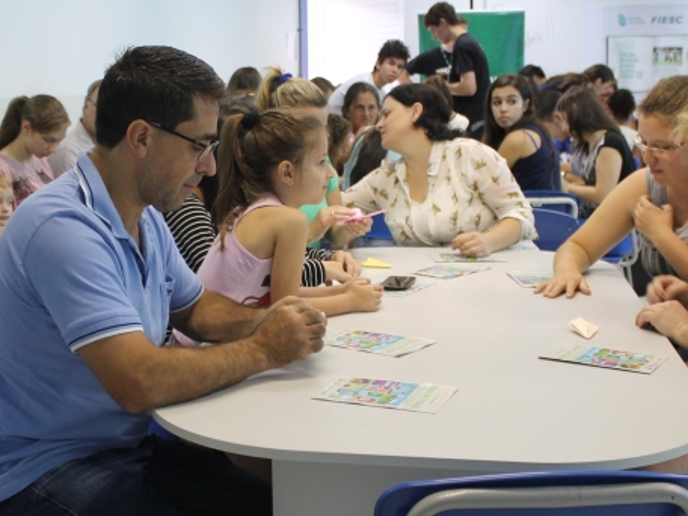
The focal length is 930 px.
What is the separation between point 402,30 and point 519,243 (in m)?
7.43

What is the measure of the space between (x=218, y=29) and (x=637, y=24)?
5.38 m

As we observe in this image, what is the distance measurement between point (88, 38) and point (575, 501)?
4.55 m

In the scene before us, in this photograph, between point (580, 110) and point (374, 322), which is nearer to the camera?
point (374, 322)

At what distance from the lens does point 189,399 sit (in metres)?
1.58

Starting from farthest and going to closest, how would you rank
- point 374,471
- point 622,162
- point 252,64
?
point 252,64 → point 622,162 → point 374,471

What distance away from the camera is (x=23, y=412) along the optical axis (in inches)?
61.6

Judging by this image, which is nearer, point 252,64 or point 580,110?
point 580,110

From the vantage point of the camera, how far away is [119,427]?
1.62 m

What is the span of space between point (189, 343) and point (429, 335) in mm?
533

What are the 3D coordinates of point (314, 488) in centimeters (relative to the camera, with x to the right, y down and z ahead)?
(-5, 39, 158)

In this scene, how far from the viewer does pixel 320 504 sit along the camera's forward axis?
1585 mm

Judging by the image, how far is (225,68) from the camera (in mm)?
7144

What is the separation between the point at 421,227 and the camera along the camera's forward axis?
3.41 metres

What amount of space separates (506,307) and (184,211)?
89 centimetres

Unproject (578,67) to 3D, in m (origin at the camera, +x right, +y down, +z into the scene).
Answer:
(2.54, -2.08, 10.59)

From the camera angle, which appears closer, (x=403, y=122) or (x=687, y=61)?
(x=403, y=122)

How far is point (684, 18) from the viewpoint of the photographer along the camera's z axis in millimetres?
10343

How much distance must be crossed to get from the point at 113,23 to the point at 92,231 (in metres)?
4.15

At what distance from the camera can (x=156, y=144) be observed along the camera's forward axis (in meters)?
1.63

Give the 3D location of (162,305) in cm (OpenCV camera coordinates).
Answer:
(-35, 9, 179)

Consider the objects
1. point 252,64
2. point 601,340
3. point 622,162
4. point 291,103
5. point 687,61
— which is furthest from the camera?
point 687,61

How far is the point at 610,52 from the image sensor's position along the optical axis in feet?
34.6
